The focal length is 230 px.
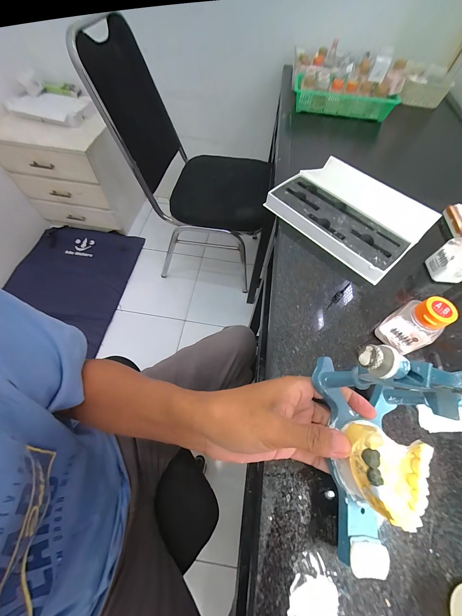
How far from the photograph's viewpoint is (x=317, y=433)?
0.577ft

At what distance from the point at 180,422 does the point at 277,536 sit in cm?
12.6

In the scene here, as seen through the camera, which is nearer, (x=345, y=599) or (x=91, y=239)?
(x=345, y=599)

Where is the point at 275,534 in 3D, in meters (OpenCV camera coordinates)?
(0.038, 0.192, 0.196)

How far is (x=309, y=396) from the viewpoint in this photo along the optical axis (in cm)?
20.7

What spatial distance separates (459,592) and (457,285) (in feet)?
1.127

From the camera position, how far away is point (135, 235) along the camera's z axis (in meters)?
1.357

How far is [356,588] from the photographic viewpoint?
0.598ft

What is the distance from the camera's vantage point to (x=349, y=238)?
13.31 inches

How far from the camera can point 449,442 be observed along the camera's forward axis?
235 millimetres

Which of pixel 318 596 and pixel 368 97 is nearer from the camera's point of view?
pixel 318 596

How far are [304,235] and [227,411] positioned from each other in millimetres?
296

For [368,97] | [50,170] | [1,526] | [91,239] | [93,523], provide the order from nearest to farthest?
[1,526]
[93,523]
[368,97]
[50,170]
[91,239]

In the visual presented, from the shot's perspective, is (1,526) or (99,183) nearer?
(1,526)

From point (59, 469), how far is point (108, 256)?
1234 mm

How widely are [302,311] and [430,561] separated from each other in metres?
0.244

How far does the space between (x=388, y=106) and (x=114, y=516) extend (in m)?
1.142

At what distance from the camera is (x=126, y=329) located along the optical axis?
1.146 meters

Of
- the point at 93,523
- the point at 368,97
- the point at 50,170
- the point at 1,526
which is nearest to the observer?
the point at 1,526

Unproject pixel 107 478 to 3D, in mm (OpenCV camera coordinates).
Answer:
(-187, 259, 350)

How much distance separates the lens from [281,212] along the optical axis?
1.240 ft

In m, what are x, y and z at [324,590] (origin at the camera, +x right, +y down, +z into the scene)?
(0.073, 0.221, 0.181)

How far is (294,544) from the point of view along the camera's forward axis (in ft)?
0.636
